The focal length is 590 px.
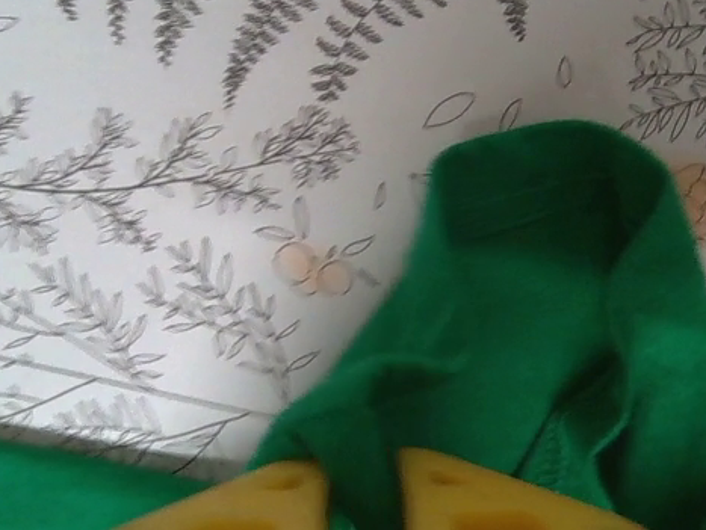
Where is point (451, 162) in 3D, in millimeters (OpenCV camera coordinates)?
(22, -23, 130)

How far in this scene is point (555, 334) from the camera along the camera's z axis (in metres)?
0.12

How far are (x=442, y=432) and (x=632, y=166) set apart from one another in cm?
6.6

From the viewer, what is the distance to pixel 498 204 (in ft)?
0.41

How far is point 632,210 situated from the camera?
119 millimetres

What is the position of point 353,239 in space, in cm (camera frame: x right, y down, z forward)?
(0.0, -0.6, 13.8)

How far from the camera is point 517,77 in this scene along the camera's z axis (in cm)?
12.9

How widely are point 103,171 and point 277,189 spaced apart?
1.69 inches

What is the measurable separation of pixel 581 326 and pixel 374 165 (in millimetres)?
57

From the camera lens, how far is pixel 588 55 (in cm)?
12.7

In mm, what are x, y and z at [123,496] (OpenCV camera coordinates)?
(-56, 57, 146)

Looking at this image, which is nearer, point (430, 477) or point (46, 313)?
point (430, 477)

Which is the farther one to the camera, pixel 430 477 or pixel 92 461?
pixel 92 461

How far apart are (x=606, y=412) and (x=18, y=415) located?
141mm

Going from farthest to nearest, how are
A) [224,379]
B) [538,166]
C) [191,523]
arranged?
[224,379] > [538,166] > [191,523]

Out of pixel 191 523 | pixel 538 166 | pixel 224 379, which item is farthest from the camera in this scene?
pixel 224 379

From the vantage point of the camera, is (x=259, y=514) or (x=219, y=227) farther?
(x=219, y=227)

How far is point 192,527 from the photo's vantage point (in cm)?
7.0

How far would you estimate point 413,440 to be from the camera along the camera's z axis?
111 millimetres

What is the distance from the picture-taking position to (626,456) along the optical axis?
0.11 m

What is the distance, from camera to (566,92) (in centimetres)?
12.8

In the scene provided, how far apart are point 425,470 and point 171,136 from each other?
0.10m

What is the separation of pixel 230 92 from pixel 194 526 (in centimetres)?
9.7
